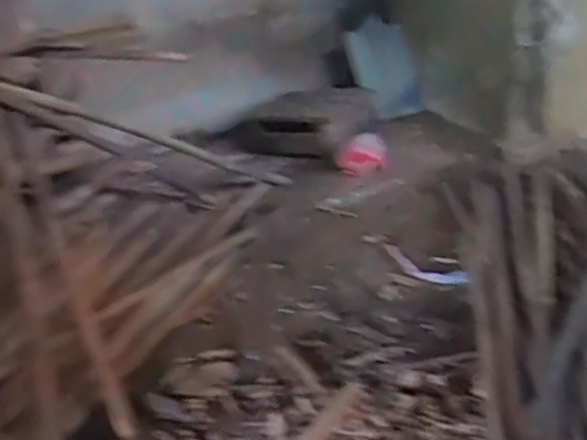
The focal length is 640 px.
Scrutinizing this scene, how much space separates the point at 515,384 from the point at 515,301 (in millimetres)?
213

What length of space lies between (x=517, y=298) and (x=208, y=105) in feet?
4.829

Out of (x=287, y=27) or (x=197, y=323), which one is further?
(x=287, y=27)

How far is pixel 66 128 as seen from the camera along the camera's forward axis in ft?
4.040

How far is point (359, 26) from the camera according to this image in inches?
82.28

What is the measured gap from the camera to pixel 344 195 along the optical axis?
1.528 metres

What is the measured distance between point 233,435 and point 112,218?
0.686m

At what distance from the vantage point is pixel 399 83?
1.994 m

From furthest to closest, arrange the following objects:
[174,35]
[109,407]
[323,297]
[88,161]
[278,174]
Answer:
[174,35]
[278,174]
[88,161]
[323,297]
[109,407]

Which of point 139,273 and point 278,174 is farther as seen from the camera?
point 278,174

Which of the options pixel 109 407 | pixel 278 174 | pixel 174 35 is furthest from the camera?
pixel 174 35

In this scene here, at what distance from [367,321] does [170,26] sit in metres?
1.393

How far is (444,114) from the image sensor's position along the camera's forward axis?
6.865ft

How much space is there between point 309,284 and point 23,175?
536 mm

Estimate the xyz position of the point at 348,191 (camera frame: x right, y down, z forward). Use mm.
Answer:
(133, -70, 1535)

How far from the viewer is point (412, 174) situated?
168.3cm

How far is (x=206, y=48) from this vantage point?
2152 mm

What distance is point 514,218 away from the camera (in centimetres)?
133.7

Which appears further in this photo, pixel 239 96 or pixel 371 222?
pixel 239 96

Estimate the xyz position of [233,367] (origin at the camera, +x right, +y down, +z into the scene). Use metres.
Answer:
(-0.098, 0.240, 1.044)

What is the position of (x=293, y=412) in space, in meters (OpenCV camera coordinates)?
(0.000, 0.266, 0.881)

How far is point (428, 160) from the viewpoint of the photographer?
171.7 cm

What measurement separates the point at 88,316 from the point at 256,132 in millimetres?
1022
